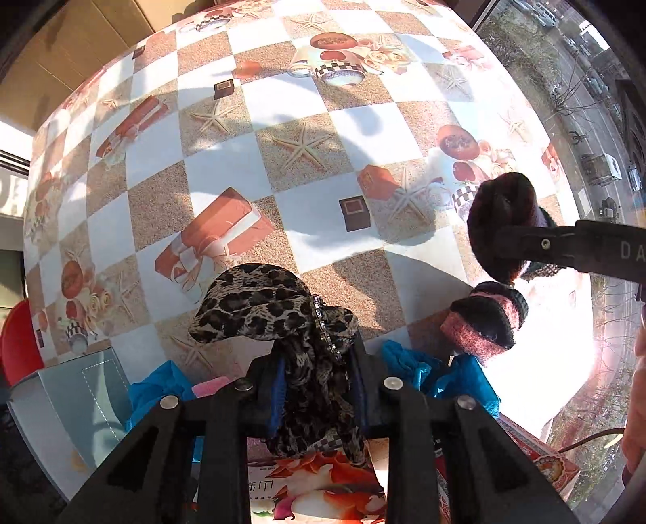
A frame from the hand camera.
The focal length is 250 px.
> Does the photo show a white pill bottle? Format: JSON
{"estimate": false}
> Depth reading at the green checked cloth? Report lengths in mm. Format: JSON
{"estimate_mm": null}
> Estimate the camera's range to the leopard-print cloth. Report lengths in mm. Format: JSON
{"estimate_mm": 92}
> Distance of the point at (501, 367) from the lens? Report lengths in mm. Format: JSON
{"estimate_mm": 184}
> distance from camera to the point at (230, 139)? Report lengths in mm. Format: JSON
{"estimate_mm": 175}
